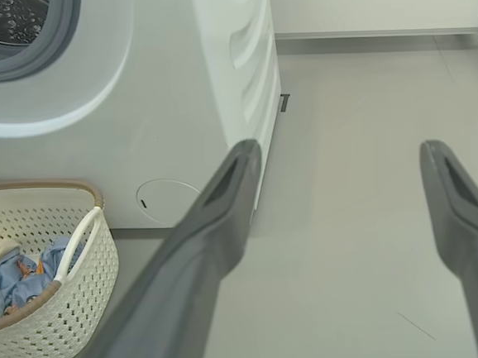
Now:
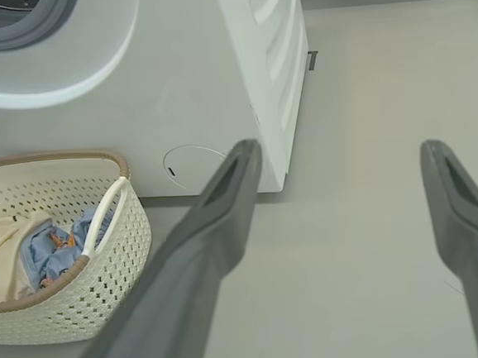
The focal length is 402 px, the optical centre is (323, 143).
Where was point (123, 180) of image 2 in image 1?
[97, 210]
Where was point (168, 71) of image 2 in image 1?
[151, 109]
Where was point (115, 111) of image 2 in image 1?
[96, 143]
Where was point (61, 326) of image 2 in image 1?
[26, 352]
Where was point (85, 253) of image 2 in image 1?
[57, 278]
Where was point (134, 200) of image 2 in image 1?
[105, 230]
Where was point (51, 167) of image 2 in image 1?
[25, 195]
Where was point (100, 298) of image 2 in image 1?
[67, 324]
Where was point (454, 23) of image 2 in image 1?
[417, 74]
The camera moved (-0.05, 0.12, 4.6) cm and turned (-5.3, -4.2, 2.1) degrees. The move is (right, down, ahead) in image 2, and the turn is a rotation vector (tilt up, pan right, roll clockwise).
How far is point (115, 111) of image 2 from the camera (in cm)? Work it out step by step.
Match in image 1: (96, 143)
Lens distortion: small
With the camera's turn undone = (96, 143) rotated by (5.3, 4.2, -2.1) degrees = (132, 114)
Disparity in x = 132 − 115 = 17 px
Pixels from centre = 132 − 323 = -191 px
Depth = (focal length × move right − pixels from centre × move ahead) / disparity = (402 × (-0.05) − (-191) × 4.6) / 17 = (-20.1 − (-878.6)) / 17 = 858.5 / 17 = 50.5 cm
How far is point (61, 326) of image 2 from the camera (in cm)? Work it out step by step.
Match in image 1: (26, 352)
Lens distortion: too large to triangulate
Depth ≈ 45.4 cm
